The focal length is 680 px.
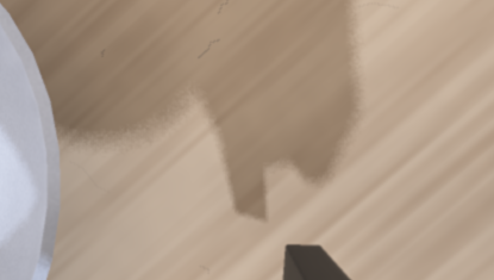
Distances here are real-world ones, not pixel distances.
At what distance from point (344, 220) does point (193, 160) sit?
3.9cm

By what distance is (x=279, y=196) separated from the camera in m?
0.168

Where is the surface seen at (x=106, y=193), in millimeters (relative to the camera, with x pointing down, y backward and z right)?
(14, -173, -36)

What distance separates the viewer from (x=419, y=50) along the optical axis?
0.553 ft

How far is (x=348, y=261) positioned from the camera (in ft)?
0.540

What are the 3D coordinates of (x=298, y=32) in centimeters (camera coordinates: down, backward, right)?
(-2.7, -17.2, 1.2)

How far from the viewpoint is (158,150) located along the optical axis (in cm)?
17.2

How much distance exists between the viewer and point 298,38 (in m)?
0.172

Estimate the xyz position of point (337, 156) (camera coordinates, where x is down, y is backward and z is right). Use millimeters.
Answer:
(4, -168, 21)

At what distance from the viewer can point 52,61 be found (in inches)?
7.02

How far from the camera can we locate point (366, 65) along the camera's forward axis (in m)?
0.169

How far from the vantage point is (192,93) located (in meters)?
0.173

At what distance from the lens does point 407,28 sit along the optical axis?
169 millimetres
